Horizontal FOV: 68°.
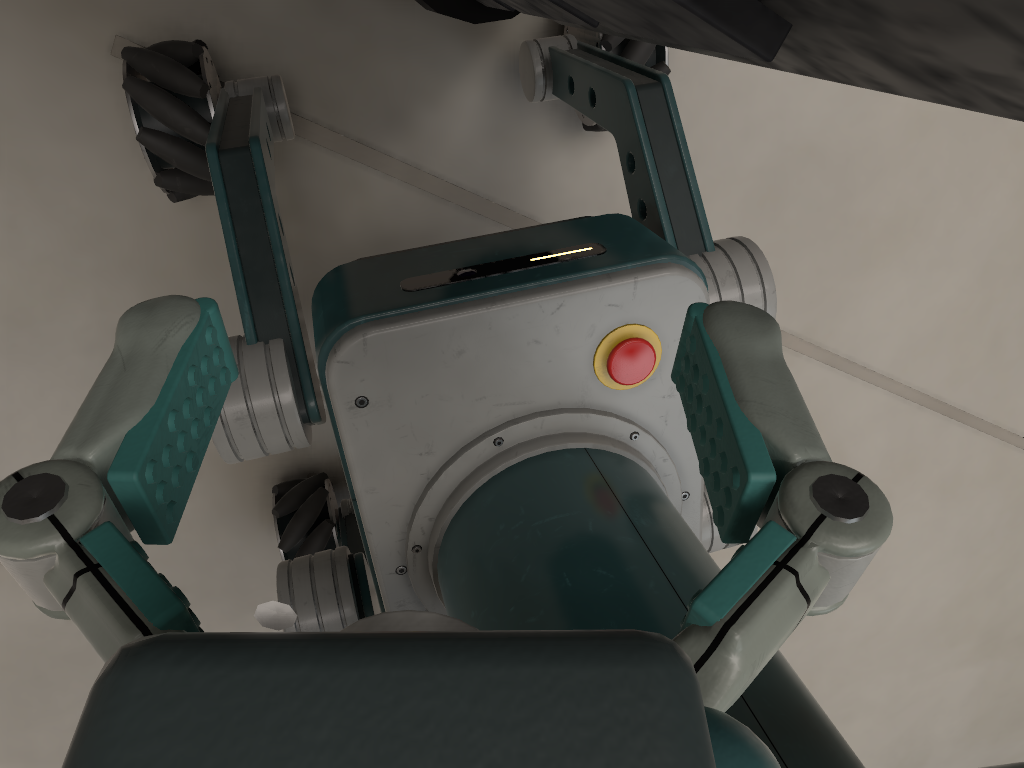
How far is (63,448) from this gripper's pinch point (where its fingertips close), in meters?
0.056

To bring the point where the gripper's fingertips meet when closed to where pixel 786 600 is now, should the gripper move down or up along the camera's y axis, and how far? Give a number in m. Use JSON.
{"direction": "down", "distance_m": 0.031}

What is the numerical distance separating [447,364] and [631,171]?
26.1 centimetres

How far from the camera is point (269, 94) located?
0.699 m

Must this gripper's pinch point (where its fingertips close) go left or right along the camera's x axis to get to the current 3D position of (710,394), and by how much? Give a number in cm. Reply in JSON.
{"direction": "right", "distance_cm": 3.6}

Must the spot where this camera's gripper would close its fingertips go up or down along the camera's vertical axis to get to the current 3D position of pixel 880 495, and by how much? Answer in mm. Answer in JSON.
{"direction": "down", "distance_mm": 21}

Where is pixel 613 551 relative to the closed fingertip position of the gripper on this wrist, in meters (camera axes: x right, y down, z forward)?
(0.063, 0.098, 0.288)

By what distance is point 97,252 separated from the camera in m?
0.812

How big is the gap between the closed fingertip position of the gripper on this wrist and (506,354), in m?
0.353

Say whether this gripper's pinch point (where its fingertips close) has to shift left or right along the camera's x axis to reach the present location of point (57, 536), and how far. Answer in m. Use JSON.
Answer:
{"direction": "left", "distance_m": 0.041}

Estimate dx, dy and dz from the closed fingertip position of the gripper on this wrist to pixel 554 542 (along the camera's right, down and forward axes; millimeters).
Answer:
(32, 96, 302)

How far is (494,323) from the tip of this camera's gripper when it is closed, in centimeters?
34.1

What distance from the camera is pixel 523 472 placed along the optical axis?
0.479 metres

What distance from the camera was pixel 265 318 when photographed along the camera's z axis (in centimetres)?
52.5

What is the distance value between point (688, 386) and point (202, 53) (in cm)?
69.9

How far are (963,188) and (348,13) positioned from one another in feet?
2.838

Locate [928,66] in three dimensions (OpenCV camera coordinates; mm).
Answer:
(138, -105, 251)

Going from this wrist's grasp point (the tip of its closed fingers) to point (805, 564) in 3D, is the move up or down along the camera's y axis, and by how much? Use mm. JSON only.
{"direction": "down", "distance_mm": 28}

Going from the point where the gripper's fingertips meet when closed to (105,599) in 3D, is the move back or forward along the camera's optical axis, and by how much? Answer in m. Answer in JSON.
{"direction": "back", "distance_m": 0.042}

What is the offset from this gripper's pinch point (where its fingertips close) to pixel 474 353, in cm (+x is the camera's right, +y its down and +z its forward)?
(-1.4, -1.1, 34.6)
